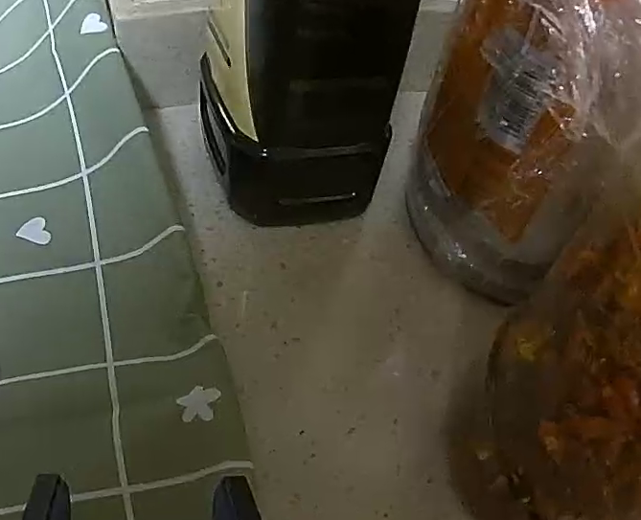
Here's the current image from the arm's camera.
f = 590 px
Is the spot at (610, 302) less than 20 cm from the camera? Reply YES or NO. YES
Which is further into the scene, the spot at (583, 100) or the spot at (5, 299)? The spot at (5, 299)
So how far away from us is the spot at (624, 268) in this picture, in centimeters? 15.2 cm
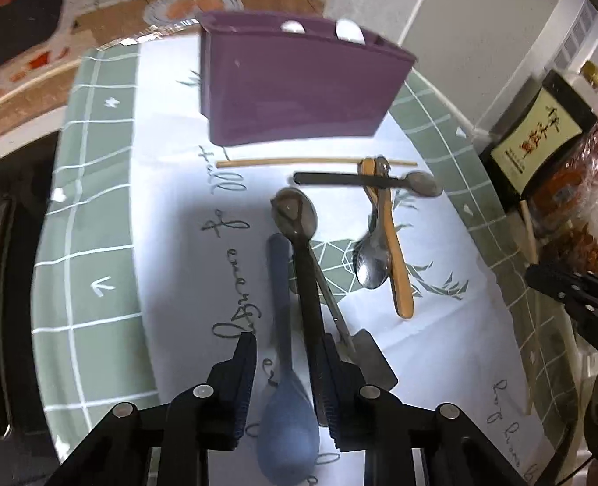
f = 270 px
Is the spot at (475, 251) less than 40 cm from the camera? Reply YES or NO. YES
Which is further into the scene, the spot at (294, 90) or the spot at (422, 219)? The spot at (422, 219)
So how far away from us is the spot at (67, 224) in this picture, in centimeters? 13.8 cm
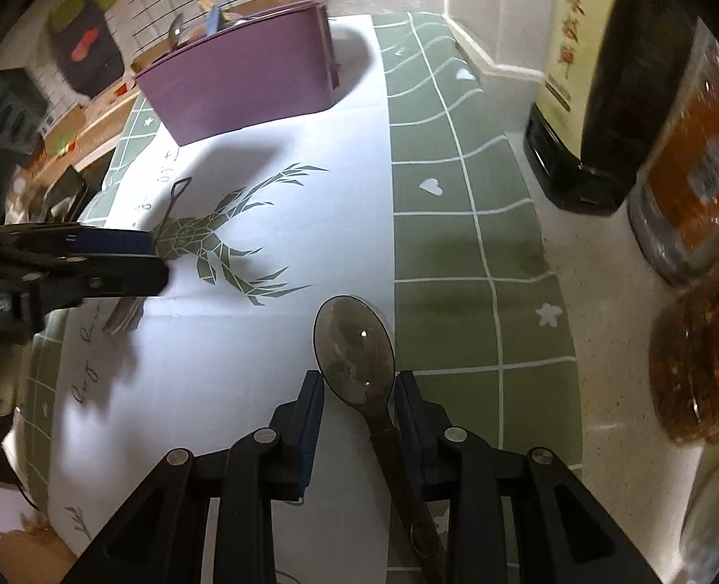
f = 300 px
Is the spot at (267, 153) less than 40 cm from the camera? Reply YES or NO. YES
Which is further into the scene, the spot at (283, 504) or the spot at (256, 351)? The spot at (256, 351)
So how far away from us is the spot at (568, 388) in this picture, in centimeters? 10.0 cm
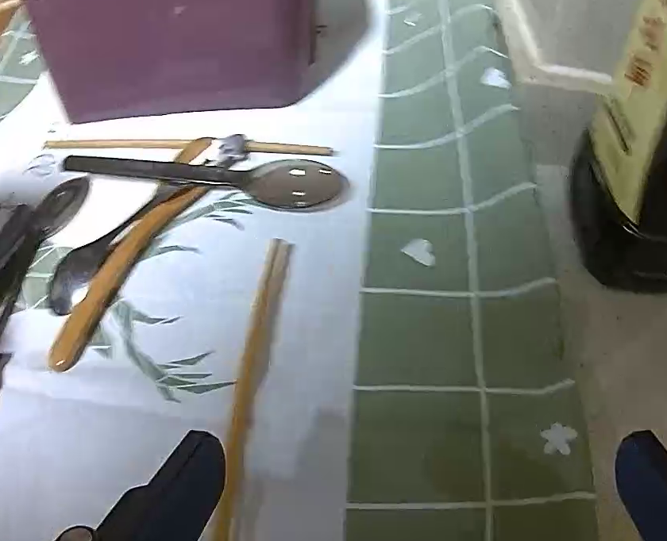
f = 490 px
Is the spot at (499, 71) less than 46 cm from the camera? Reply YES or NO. YES
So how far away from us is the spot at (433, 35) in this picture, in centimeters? 28.8 cm
